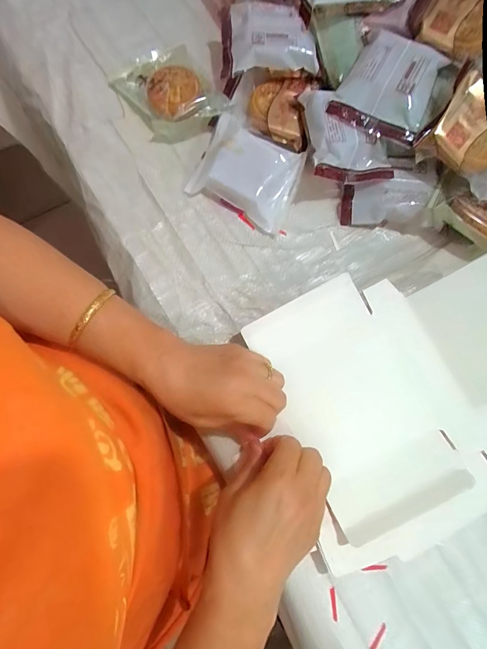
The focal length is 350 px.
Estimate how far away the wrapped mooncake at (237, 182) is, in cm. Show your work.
Endpoints: (204, 152), (293, 197)
Physical size ≈ 12.1 cm
Size in the image = √((293 - 204)² + (197 - 152)²) = 100 px
Depth = focal length × physical size / size in the image = 350 × 12.1 / 100 = 42.4 cm
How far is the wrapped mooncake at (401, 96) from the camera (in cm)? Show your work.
Endpoints: (423, 44), (370, 133)
Physical size ≈ 11.7 cm
Size in the image = √((423 - 370)² + (133 - 44)²) = 104 px
Depth = focal length × physical size / size in the image = 350 × 11.7 / 104 = 39.4 cm
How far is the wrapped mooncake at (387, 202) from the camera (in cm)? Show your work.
Endpoints: (340, 199), (433, 193)
Physical size ≈ 11.2 cm
Size in the image = √((433 - 340)² + (199 - 193)²) = 93 px
Depth = focal length × physical size / size in the image = 350 × 11.2 / 93 = 42.2 cm
